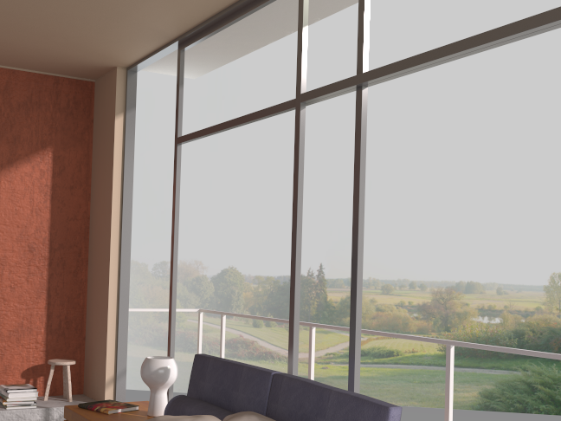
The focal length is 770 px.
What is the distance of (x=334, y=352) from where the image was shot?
22.9 m

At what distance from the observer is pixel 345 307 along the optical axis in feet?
75.3

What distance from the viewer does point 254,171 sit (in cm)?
2366

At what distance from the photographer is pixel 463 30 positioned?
23235 mm

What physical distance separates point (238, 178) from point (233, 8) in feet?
61.3

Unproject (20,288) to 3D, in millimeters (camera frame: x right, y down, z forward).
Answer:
(-2282, 678, 6604)

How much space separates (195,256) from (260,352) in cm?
355

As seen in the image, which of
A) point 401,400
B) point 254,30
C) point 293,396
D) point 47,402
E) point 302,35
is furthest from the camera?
point 401,400

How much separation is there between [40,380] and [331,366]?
1691cm

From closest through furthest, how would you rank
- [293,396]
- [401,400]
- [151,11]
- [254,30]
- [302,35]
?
[293,396], [302,35], [151,11], [254,30], [401,400]

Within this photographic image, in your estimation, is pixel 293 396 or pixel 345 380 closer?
pixel 293 396

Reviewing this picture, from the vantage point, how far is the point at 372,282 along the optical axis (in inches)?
902

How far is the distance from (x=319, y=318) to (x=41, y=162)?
669 inches

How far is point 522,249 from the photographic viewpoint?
73.7ft

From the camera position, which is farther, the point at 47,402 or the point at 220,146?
the point at 220,146

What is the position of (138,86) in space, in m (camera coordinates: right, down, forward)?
(-4.52, -3.93, 24.35)

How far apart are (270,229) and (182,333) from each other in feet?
13.9

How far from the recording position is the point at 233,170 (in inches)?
934

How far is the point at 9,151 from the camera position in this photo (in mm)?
6631

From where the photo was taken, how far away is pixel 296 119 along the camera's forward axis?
4322mm

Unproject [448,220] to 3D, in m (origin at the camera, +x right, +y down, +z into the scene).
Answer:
(4.90, 0.30, 22.81)

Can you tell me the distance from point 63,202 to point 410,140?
17.4 metres

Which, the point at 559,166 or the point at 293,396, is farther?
the point at 559,166
